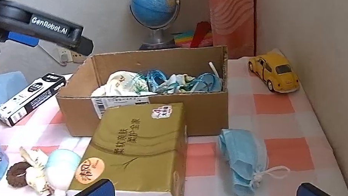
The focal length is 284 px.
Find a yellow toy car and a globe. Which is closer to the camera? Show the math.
Yellow toy car: pixel (274, 71), depth ≈ 42.7 cm
Globe: pixel (153, 4), depth ≈ 105.8 cm
Depths: 42.7 < 105.8
Closer to the camera: yellow toy car
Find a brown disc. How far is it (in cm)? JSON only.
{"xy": [16, 174], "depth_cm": 30.4}
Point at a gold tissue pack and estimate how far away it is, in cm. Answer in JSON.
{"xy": [140, 154], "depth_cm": 24.8}
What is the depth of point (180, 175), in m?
0.267
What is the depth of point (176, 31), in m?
1.314
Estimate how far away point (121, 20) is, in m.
1.290
